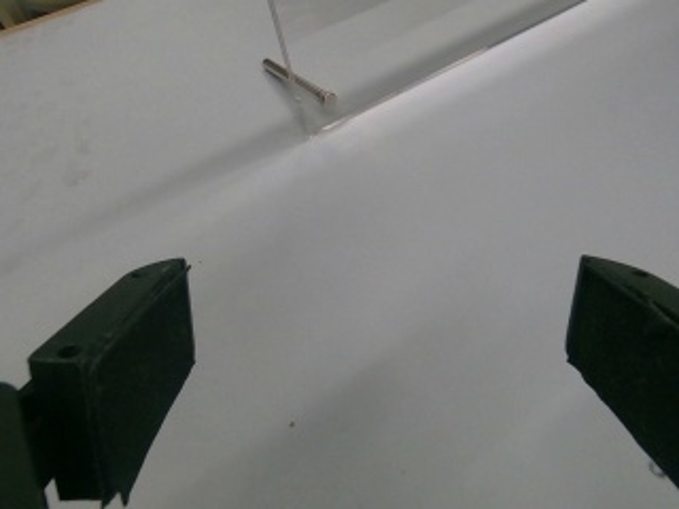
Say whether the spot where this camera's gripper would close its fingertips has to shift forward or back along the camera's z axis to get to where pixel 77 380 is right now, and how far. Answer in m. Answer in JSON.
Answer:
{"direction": "back", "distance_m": 0.053}

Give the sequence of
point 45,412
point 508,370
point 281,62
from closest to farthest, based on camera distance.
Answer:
point 45,412, point 508,370, point 281,62

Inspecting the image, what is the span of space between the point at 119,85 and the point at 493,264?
233mm

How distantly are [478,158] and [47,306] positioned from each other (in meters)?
0.19

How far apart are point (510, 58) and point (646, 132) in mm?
81

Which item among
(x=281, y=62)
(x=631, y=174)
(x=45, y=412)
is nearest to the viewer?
(x=45, y=412)

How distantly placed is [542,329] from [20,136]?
0.28m

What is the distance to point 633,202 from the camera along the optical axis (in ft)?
0.62

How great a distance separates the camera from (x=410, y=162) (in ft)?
0.69

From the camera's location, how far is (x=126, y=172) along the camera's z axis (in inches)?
8.78

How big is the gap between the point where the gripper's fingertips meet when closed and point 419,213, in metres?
0.09

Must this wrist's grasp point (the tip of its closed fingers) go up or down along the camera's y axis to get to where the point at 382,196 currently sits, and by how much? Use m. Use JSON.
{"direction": "up", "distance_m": 0.033}

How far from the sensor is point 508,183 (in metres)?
0.20

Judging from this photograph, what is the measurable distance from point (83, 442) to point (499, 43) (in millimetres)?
276

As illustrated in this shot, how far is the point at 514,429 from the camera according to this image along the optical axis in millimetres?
141

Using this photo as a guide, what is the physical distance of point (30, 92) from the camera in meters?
0.27

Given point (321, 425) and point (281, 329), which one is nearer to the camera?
point (321, 425)

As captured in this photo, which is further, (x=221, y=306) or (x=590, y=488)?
(x=221, y=306)

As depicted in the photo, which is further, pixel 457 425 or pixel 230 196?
pixel 230 196

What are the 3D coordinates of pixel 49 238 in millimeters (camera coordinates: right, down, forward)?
(-129, -7, 202)

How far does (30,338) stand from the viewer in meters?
0.17

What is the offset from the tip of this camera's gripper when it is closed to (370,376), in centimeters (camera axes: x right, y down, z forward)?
(0.3, 3.3, 4.1)

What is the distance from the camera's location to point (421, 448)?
140 mm

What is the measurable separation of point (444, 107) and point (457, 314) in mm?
118

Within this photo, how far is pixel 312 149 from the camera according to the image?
222 millimetres

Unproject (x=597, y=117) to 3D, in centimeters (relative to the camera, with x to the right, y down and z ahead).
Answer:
(12.2, -6.5, 21.9)

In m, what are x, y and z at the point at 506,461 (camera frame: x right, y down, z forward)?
(0.049, 0.061, 0.136)
